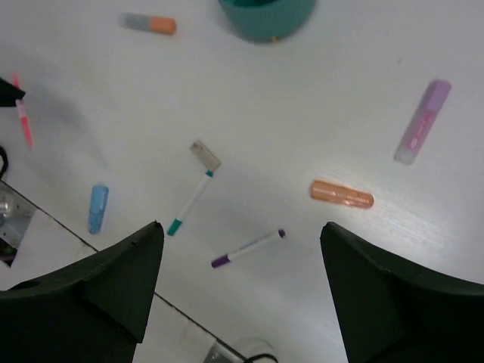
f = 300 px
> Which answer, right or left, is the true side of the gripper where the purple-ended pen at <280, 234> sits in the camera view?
right
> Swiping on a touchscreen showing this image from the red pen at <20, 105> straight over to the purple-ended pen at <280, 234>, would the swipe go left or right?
right
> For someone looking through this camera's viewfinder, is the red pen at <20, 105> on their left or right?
left
